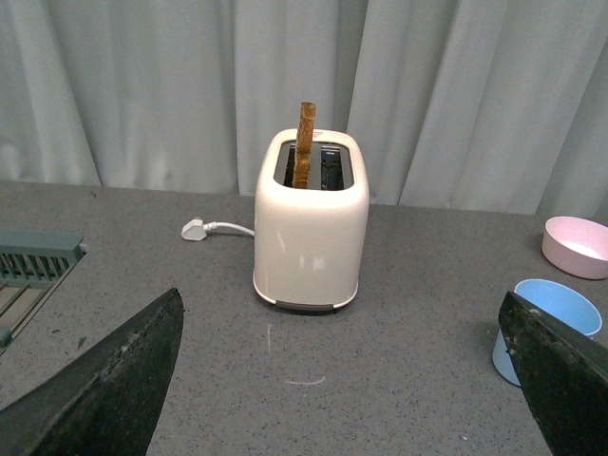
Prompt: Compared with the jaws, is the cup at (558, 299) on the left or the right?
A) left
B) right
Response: B

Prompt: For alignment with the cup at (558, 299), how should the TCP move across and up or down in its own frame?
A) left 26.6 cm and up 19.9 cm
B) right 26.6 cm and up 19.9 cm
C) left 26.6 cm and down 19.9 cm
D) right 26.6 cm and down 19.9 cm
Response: D

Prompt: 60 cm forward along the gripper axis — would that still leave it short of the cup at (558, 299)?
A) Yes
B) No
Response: B

